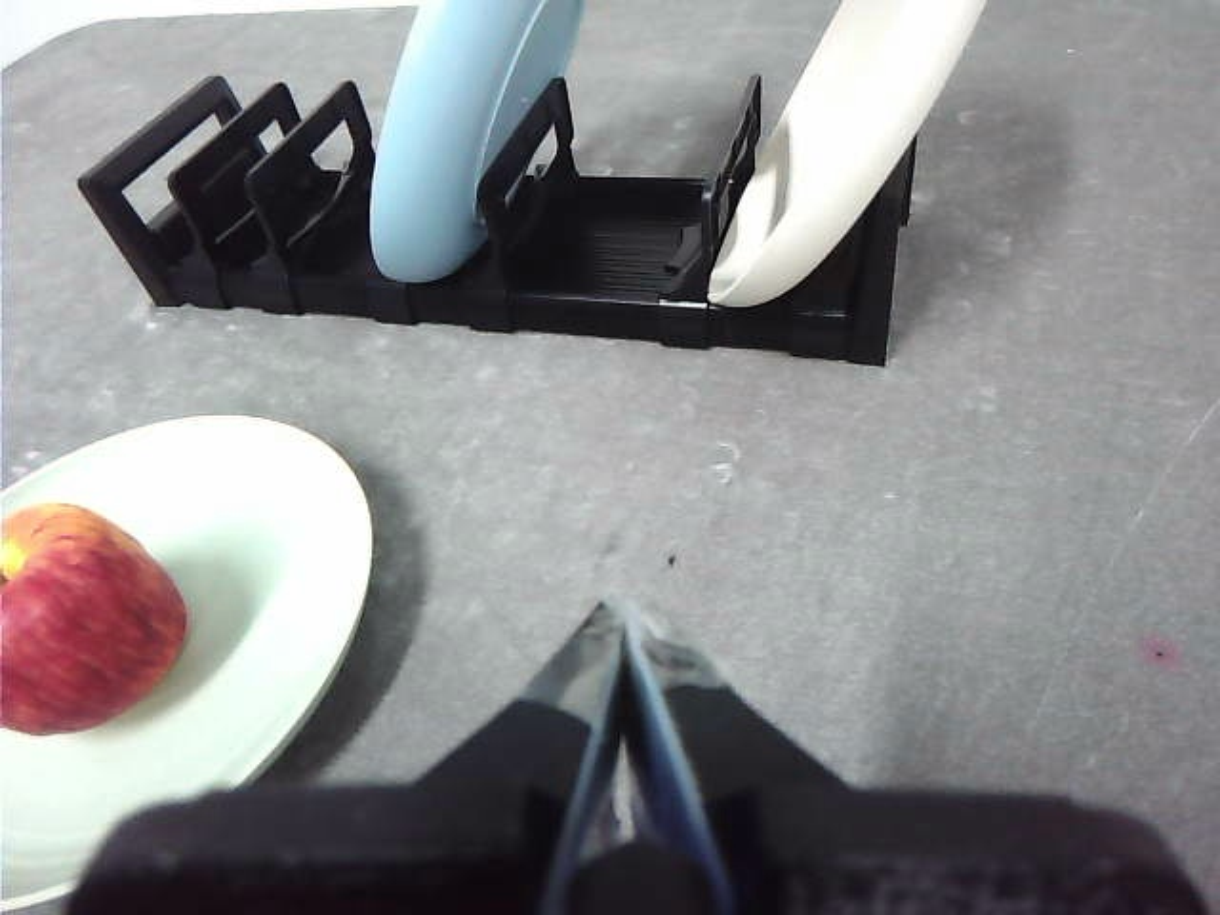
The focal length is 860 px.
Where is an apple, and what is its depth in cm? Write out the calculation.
Location: (90, 609)
Edge pixels: (93, 511), (93, 725)
Apparent size = 725 − 511 = 214 px
Real size ≈ 7.0 cm
Depth = focal length × real size / apparent size = 860 × 7.0 / 214 = 28.1 cm
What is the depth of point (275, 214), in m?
0.432
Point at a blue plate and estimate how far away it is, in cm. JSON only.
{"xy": [481, 58], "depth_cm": 31.1}
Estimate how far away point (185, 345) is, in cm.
45.8
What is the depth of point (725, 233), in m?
0.415
